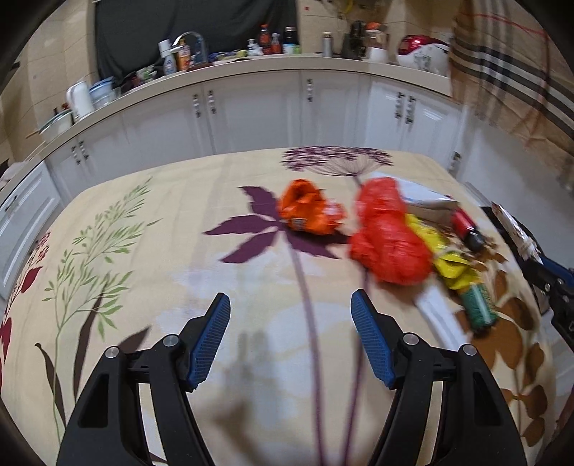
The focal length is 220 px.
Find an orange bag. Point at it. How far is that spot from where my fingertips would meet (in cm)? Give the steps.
Where the fingertips would meet: pixel (289, 297), depth ≈ 13.1 cm
Orange bag: pixel (305, 211), depth ≈ 18.0 cm
Forward = object depth - fingertip depth = 18.0 - 13.1 = 4.9 cm
Right of the fingertips ≈ 1.3 cm
Down from the fingertips ≈ -5.9 cm
Distance = √(forward² + right² + down²) = √(4.9² + 1.3² + (-5.9)²) = 7.8 cm
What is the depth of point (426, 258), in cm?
13.0
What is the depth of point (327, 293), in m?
0.155
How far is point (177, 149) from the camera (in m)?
0.912
